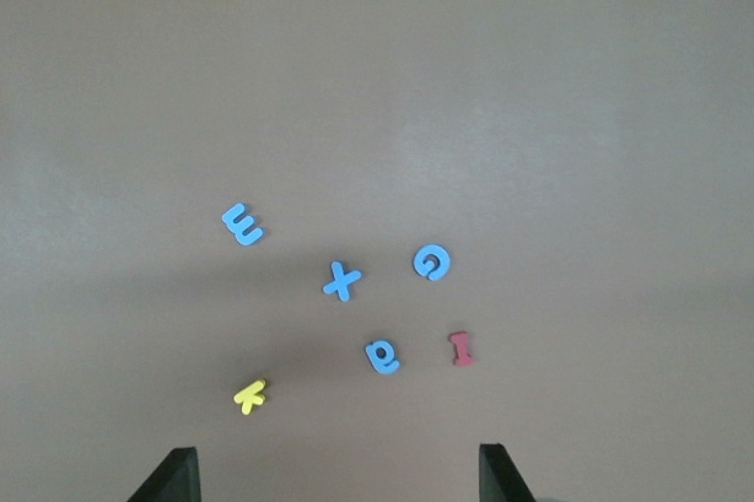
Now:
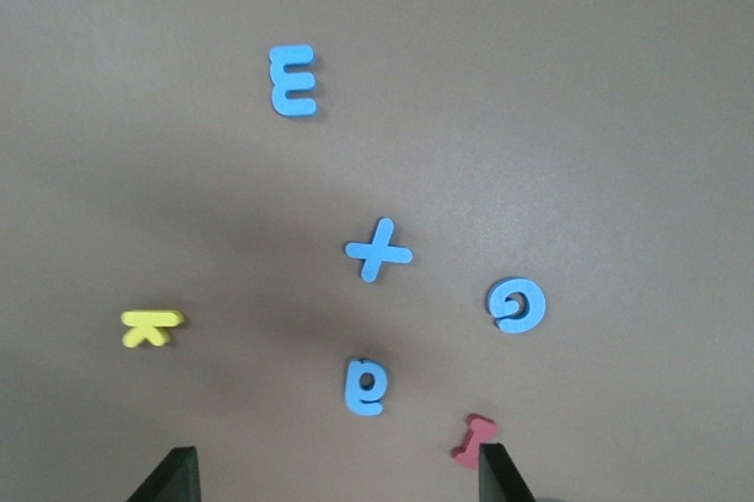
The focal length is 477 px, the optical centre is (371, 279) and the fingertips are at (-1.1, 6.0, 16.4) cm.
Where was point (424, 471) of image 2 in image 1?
[445, 383]
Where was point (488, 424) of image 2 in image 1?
[461, 334]
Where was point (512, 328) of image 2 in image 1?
[437, 275]
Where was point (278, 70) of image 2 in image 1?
[231, 225]
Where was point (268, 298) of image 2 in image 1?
[301, 342]
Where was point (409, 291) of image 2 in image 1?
[372, 291]
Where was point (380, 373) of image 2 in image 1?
[385, 344]
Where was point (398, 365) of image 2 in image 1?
[392, 333]
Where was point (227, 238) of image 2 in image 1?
[260, 324]
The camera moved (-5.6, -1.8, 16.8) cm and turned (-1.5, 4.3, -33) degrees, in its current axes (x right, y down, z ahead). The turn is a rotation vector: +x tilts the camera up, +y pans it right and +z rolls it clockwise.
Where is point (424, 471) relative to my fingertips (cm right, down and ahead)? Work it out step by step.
In image 1: (445, 383)
Lens distortion: small
Without the rotation = (445, 383) rotated by (1.5, -4.3, 33) degrees = (346, 384)
Disparity in y = 384 - 471 = -87 px
Pixels from centre = 384 - 279 = 105 px
Depth = (focal length · move down - pixels from centre · move ahead) / disparity = (477 · (-1.8) - 105 · 16.8) / (-87) = (-858.6 - 1764) / (-87) = -2622.6 / (-87) = 30.1 cm
Right of the camera = (x - centre x) · depth / focal length = (424 - 371) · 30.1 / 477 = 3.3 cm
Down from the camera = (y - centre y) · depth / focal length = (471 - 279) · 30.1 / 477 = 12.1 cm
From the fingertips = (right, down, depth) - fingertips = (3.3, 12.1, 30.1) - (-1.1, 6.0, 16.4) = (4.4, 6.1, 13.7) cm
Would closing now pinch that exact spot? no
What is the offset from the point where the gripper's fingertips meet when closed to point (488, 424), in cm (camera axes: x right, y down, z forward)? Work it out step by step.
In image 1: (461, 334)
Lens distortion: small
Without the rotation = (461, 334) rotated by (1.5, -4.3, 33) degrees = (386, 351)
Disparity in x = 386 - 488 = -102 px
Pixels from centre = 386 - 371 = 15 px
Depth = (focal length · move right - pixels from centre · move ahead) / disparity = (477 · (-5.6) - 15 · 16.8) / (-102) = (-2671.2 - 252) / (-102) = -2923.2 / (-102) = 28.7 cm
Right of the camera = (x - centre x) · depth / focal length = (488 - 371) · 28.7 / 477 = 7.0 cm
Down from the camera = (y - centre y) · depth / focal length = (424 - 279) · 28.7 / 477 = 8.7 cm
From the fingertips = (right, down, depth) - fingertips = (7.0, 8.7, 28.7) - (-1.1, 6.0, 16.4) = (8.1, 2.7, 12.3) cm
Would closing now pinch that exact spot? no
